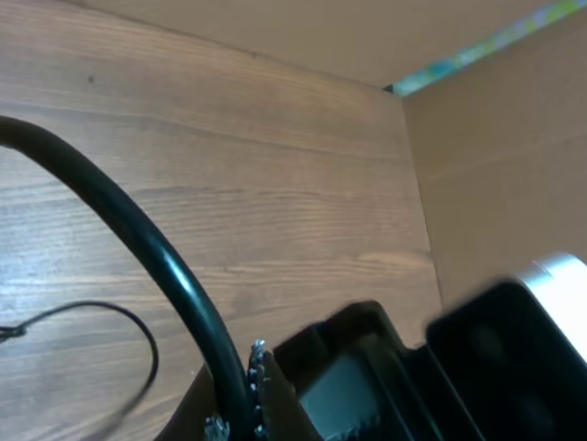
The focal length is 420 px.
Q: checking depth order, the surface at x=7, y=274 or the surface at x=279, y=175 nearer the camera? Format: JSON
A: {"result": "surface at x=7, y=274"}
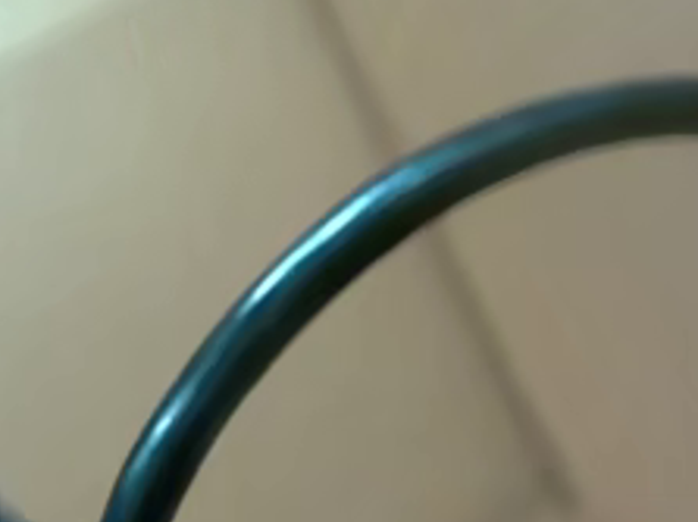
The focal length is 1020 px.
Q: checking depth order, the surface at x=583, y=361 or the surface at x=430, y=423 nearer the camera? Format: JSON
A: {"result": "surface at x=583, y=361"}
